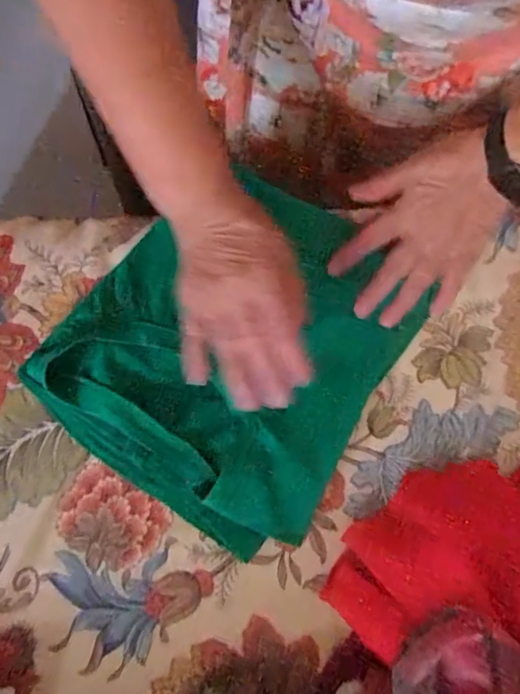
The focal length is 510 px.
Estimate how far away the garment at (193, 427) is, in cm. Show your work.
Endpoints: (333, 211), (138, 488)
Physical size ≈ 28.5 cm
Apparent size = √((333 − 138)² + (488 − 211)²) = 339 px
Distance from the camera = focal length × physical size ÷ apparent size = 510 × 28.5 ÷ 339 = 42.9 cm
